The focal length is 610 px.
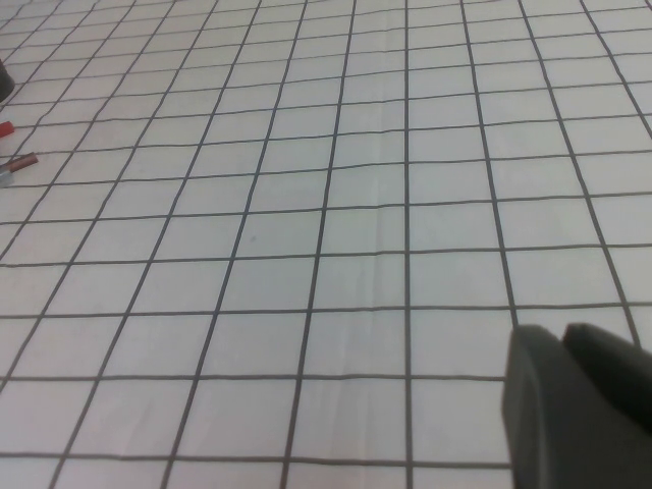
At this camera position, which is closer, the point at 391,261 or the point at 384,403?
the point at 384,403

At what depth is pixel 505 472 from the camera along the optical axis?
231mm

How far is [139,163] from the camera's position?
44.8 cm

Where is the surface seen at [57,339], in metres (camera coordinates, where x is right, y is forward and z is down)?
(-0.138, 0.330, 0.047)

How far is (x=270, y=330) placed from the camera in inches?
12.23

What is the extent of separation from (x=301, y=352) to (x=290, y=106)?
237 mm

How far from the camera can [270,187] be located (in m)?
0.401

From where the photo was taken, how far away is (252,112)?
47.3cm

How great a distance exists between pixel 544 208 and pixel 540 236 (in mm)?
24

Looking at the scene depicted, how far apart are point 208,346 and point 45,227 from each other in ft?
0.560

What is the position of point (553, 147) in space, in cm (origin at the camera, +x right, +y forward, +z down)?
(14.5, 38.0, -6.4)

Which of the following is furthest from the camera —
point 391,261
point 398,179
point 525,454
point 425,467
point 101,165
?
point 101,165

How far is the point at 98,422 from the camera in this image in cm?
28.5

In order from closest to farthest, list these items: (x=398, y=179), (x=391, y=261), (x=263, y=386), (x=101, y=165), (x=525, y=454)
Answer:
(x=525, y=454) → (x=263, y=386) → (x=391, y=261) → (x=398, y=179) → (x=101, y=165)

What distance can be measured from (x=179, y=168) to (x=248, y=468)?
0.242 m

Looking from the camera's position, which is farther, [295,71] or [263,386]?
[295,71]

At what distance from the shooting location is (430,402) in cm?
26.1

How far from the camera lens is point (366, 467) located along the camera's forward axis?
24.5 centimetres

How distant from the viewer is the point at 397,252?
33.6 cm

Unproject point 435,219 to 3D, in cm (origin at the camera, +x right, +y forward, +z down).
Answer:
(6.7, 35.0, -1.8)

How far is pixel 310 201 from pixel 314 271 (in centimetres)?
6.3

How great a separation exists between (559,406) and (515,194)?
0.289 meters

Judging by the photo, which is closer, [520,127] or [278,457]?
[278,457]
